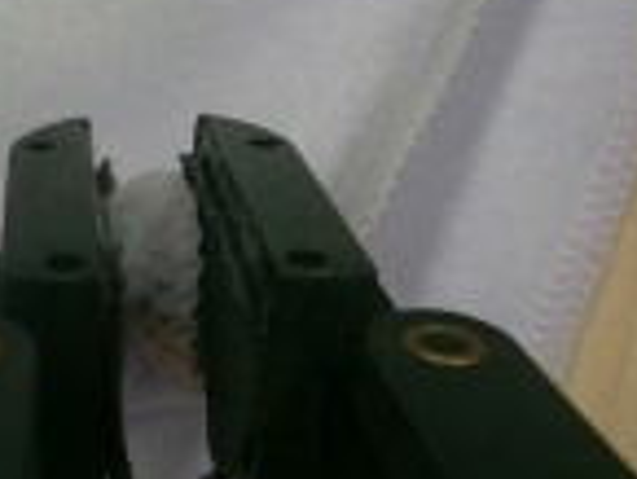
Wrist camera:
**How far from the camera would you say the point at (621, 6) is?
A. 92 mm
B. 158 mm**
B. 158 mm

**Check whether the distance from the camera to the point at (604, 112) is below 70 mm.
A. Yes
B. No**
B. No

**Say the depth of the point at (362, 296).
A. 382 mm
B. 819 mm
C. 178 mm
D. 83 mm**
D. 83 mm

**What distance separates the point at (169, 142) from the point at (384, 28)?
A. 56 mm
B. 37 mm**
B. 37 mm

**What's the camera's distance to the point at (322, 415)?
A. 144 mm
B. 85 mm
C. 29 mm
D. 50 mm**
B. 85 mm

